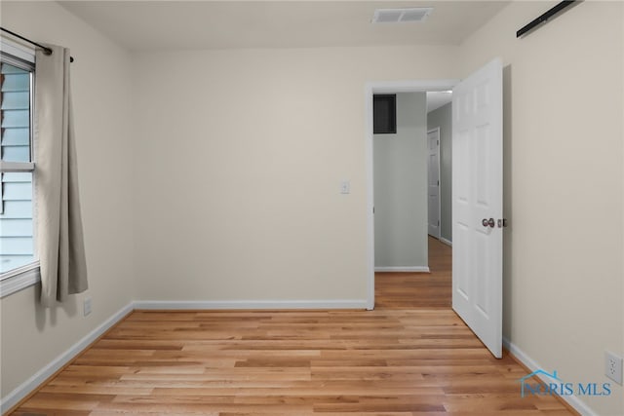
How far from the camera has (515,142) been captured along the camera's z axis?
2744 millimetres

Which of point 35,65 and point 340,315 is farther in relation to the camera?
point 340,315

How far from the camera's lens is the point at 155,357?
288 centimetres

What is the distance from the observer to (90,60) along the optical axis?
3105 millimetres

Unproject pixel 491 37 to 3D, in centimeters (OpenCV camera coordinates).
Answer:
(133, -126, 305)

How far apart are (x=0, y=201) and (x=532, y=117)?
320 cm

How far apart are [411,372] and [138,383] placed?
1684mm

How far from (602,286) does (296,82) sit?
280 centimetres

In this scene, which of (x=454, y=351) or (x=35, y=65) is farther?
(x=454, y=351)

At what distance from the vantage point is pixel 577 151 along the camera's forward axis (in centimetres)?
214

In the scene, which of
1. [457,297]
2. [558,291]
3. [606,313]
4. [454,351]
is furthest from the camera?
[457,297]

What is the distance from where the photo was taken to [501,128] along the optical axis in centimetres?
271

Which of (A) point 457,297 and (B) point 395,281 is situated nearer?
(A) point 457,297

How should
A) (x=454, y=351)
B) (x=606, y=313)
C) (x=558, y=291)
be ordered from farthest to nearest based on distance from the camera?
(x=454, y=351), (x=558, y=291), (x=606, y=313)

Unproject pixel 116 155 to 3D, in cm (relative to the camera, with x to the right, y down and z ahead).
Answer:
(-166, -45, 352)

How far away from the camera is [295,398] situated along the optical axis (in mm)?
2318

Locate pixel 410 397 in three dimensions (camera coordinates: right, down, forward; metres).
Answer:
(0.56, 1.06, 2.32)

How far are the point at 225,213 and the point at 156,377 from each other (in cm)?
162

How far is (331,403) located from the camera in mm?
2260

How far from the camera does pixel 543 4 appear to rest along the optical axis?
2398 mm

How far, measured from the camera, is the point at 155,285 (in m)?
3.89

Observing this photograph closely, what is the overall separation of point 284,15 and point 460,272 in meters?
2.48

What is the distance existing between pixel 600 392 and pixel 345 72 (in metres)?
2.95
